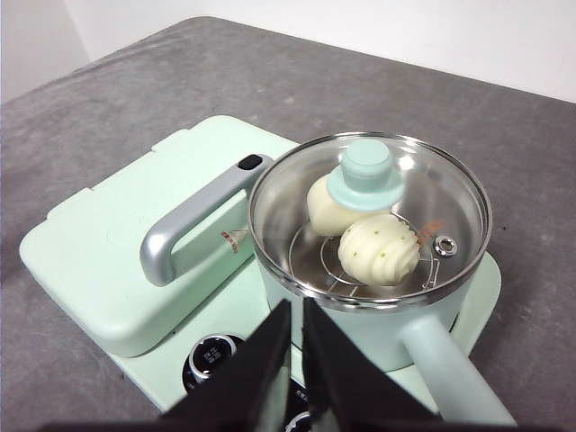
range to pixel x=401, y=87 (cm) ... 65
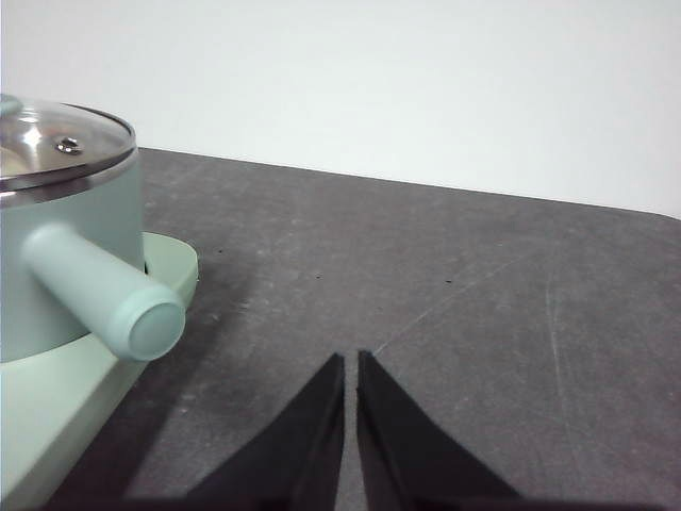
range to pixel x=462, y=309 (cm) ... 43
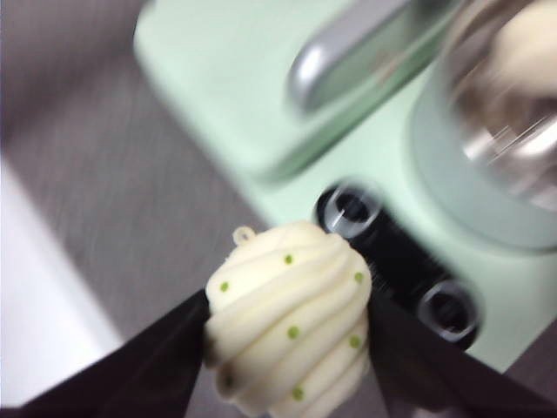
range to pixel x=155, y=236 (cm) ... 34
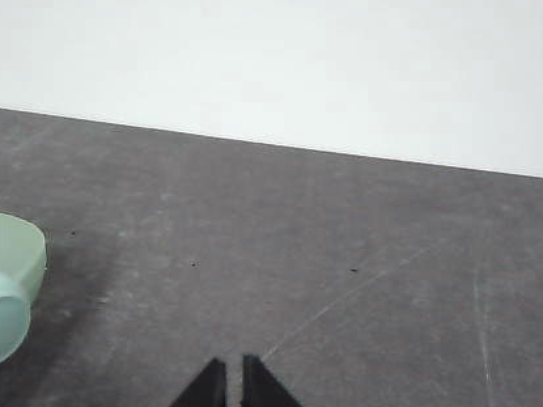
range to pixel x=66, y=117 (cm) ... 72
